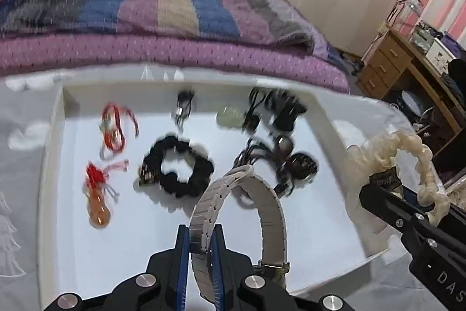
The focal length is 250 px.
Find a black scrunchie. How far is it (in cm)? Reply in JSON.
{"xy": [150, 172], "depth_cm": 22.3}
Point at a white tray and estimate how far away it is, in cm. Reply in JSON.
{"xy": [82, 259], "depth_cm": 18.2}
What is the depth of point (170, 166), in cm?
24.8
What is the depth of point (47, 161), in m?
0.186
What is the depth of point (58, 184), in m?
0.209
